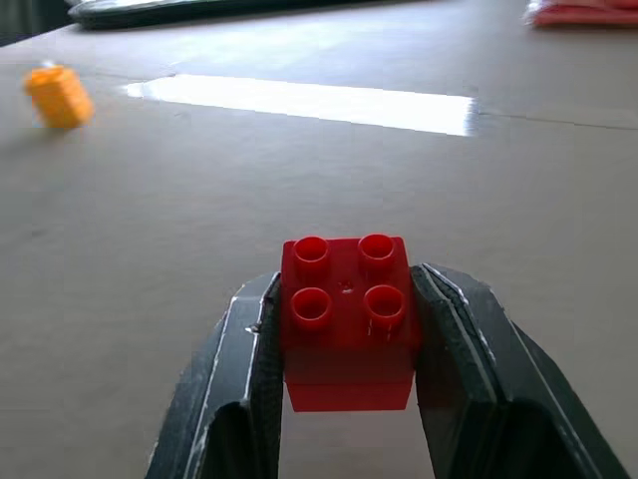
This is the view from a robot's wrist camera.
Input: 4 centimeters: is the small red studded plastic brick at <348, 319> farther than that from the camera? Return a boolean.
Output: true
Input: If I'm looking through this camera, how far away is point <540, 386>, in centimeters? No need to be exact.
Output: About 6 centimeters.
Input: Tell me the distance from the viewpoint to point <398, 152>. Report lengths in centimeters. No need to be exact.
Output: It's roughly 24 centimeters from the lens.
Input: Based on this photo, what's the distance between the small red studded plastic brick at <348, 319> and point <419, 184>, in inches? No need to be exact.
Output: Looks like 6 inches.
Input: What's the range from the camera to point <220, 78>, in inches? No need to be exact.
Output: Approximately 15 inches.
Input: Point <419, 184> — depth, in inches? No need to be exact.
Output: Somewhere near 8 inches.
